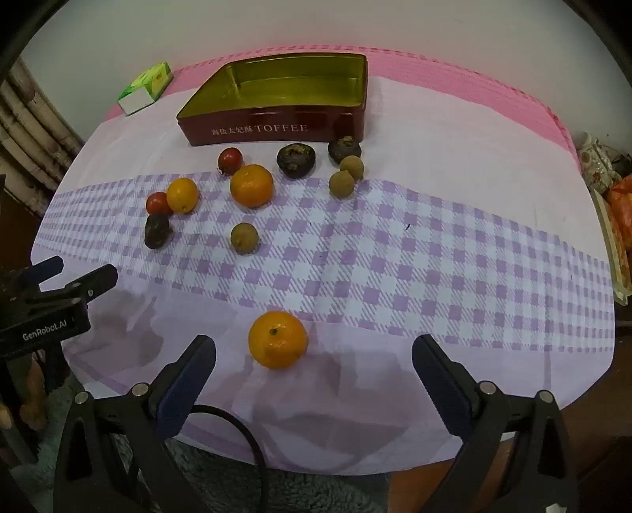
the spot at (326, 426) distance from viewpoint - 16 centimeters
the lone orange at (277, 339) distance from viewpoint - 15 centimeters
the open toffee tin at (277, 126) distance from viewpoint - 24 centimeters
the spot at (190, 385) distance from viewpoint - 8 centimeters
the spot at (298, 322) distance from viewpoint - 17 centimeters
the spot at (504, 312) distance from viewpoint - 17 centimeters
